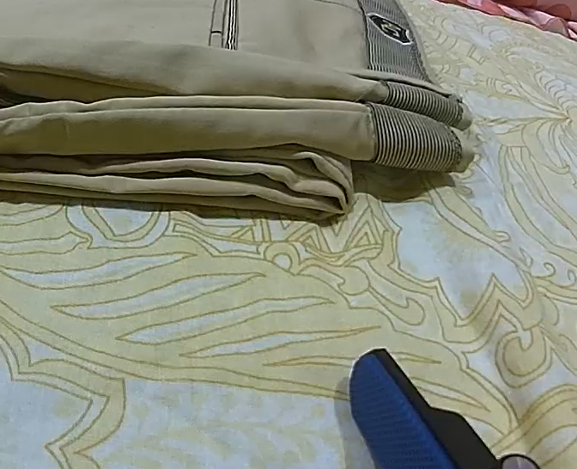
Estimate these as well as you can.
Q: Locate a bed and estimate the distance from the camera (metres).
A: [219, 340], 0.125 m
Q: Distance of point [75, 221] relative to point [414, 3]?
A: 0.293 m.
